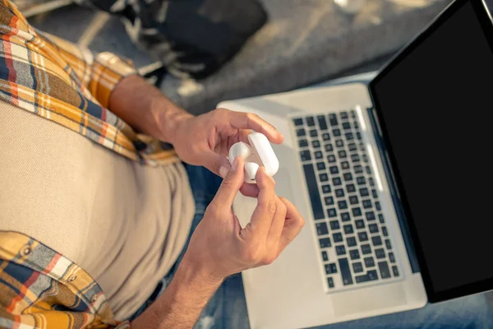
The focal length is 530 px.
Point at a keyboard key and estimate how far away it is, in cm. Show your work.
Pixel: (313, 192)
Endpoints: (307, 164), (320, 219)
Span in pixels = √((320 − 307)² + (219 − 164)²) = 57 px
Physical span ≈ 8.8 cm
Depth = focal length × physical span / span in pixels = 530 × 8.8 / 57 = 81.8 cm
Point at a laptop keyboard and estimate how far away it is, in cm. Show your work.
Pixel: (344, 201)
Endpoints: (321, 113), (366, 283)
Span in pixels = √((366 − 321)² + (283 − 113)²) = 176 px
Physical span ≈ 27.5 cm
Depth = focal length × physical span / span in pixels = 530 × 27.5 / 176 = 82.8 cm
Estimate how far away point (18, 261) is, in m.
0.665
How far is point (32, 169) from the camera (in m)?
0.700
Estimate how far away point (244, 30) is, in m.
1.019
